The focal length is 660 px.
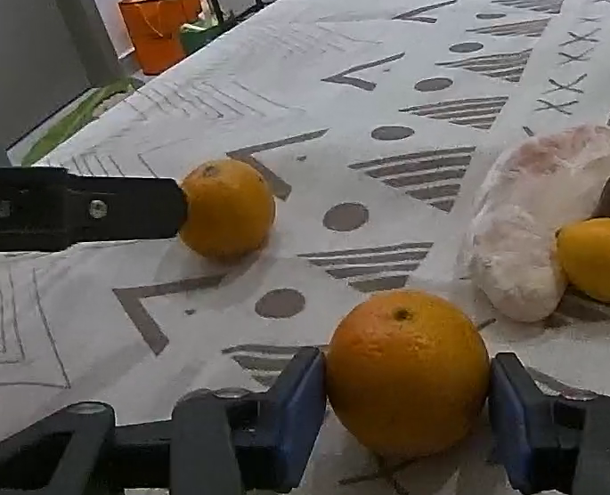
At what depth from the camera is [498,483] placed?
0.489ft

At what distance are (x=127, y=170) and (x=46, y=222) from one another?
0.175 meters

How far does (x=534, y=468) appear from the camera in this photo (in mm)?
94

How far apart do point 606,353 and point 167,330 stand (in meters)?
0.147

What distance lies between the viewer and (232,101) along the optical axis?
36.7 centimetres

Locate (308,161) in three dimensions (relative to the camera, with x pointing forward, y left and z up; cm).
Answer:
(28.2, -0.1, 3.6)

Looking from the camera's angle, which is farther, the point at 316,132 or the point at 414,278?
the point at 316,132

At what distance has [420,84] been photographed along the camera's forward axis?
1.020 feet

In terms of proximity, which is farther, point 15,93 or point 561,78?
point 15,93

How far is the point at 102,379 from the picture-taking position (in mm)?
221

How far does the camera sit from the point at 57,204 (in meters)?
0.167

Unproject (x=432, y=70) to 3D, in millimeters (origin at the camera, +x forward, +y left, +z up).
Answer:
(320, -63, 88)

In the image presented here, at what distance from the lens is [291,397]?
111 mm

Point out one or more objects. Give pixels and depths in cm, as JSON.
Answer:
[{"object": "large orange", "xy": [409, 372], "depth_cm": 12.6}, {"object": "patterned tablecloth", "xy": [570, 45], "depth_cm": 29.6}, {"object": "small yellow-orange citrus", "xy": [605, 258], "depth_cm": 17.3}, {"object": "peeled pomelo segment", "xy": [525, 223], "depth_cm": 19.6}]

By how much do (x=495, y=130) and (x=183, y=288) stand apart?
0.138 metres

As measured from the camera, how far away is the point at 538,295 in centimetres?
18.1

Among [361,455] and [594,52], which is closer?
[361,455]

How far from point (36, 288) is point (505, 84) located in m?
0.231
